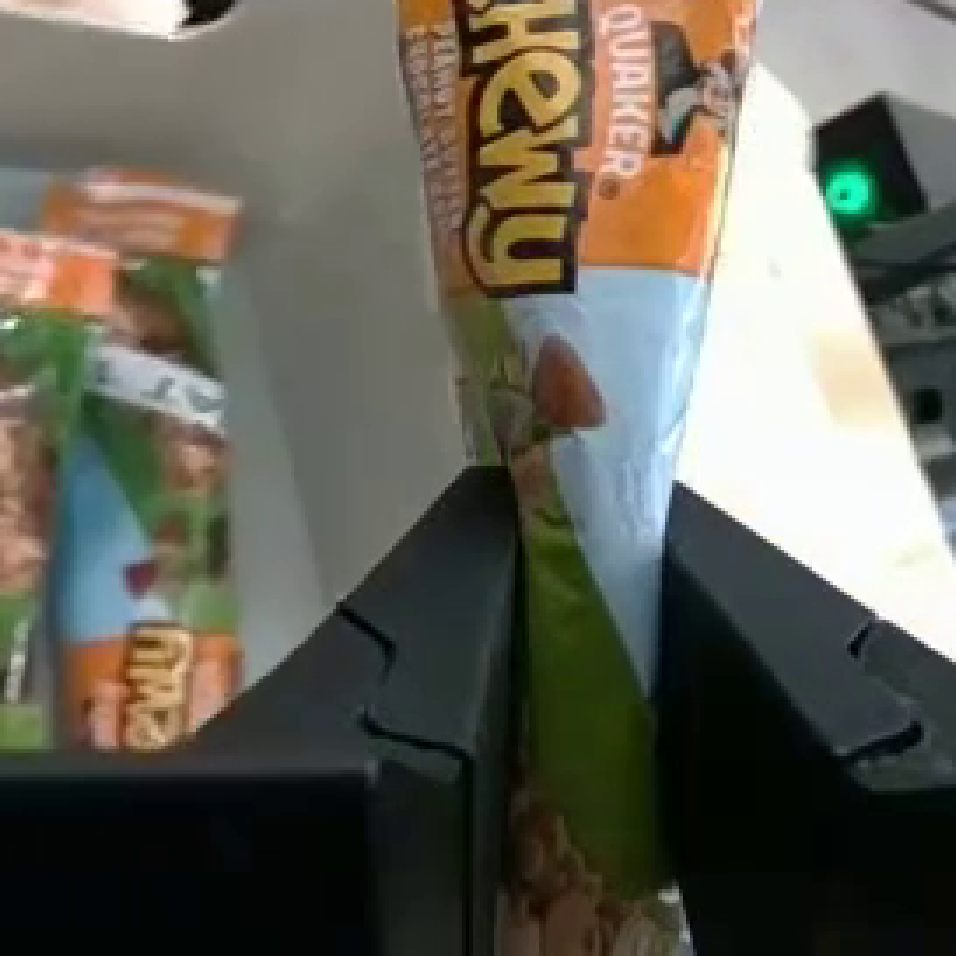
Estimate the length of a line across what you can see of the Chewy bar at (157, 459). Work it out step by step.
Physical size ≈ 2.9 cm
Endpoints: (66, 460), (227, 459)
Apparent size = √((227 - 66)² + (460 - 459)²) = 161 px
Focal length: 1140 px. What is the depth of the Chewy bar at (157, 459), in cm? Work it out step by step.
Depth = focal length × physical size / apparent size = 1140 × 2.9 / 161 = 20.5 cm
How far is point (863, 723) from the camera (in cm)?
6.1
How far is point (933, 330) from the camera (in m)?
2.075
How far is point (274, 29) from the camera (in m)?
0.215
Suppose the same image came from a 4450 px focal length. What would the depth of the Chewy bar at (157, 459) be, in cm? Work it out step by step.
Depth = focal length × physical size / apparent size = 4450 × 2.9 / 161 = 80.2 cm
